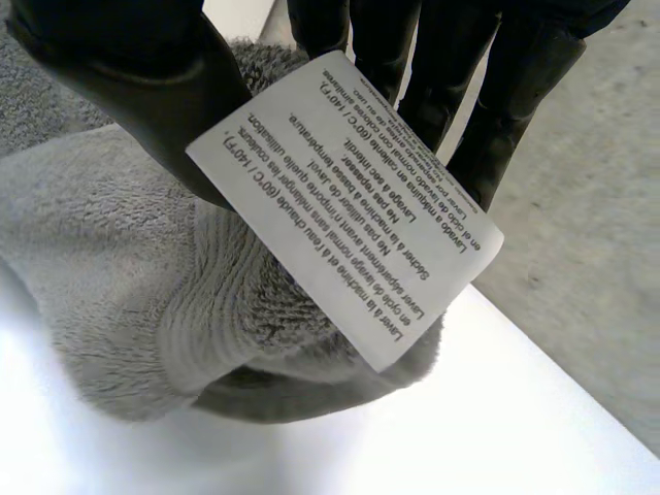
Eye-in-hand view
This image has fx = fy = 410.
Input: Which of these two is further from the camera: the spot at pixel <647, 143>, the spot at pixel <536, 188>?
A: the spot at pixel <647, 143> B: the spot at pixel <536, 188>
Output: B
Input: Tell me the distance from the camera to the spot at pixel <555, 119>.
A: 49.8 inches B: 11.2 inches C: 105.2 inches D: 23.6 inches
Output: D
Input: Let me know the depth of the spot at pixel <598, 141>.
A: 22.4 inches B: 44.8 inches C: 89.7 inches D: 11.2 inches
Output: A
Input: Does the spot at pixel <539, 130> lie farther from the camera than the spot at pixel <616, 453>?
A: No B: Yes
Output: B
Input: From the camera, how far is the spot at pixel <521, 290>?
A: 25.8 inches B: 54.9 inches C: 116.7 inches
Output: A
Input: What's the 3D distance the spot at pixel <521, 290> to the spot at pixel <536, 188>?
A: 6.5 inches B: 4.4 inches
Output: A
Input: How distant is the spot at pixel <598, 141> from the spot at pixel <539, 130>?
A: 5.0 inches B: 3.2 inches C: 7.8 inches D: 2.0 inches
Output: B
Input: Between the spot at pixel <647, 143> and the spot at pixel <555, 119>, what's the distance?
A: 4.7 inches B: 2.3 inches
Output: A
